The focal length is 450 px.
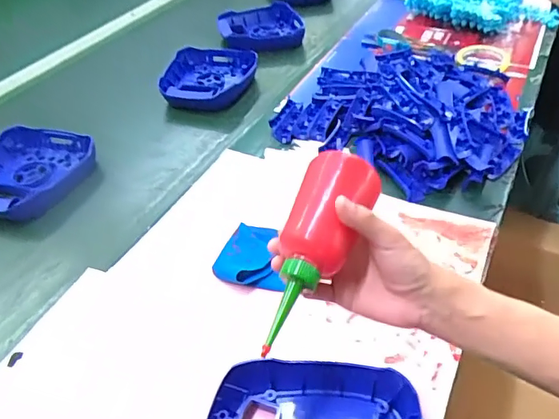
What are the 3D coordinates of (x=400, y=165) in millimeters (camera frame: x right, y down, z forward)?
(172, -62, 646)

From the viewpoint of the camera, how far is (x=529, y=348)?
0.356 metres

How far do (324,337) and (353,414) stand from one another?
0.294 feet

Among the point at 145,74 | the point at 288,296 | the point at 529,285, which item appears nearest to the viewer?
the point at 288,296

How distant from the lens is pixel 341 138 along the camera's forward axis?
70.5 cm

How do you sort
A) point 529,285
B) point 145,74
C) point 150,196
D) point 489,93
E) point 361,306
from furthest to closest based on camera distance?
point 529,285
point 145,74
point 489,93
point 150,196
point 361,306

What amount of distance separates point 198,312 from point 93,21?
65.95 inches

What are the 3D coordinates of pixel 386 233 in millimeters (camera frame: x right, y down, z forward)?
(83, 18, 350)

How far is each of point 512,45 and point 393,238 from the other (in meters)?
0.772

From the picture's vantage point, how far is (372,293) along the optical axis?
37.8 cm

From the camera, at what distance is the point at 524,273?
1364mm

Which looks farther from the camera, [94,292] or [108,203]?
[108,203]

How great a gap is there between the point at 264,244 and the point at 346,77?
0.415 metres

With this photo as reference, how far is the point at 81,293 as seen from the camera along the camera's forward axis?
533 mm

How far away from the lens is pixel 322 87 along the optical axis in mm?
800

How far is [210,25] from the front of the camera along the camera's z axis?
114.7 centimetres

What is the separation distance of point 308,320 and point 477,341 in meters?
0.181

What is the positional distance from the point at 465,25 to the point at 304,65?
0.355m

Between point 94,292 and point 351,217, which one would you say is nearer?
point 351,217

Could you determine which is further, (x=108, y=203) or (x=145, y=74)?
(x=145, y=74)

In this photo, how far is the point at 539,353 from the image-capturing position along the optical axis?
354 millimetres

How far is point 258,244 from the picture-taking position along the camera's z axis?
0.546m

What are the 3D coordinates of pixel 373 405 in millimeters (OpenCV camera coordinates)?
(86, 180, 416)
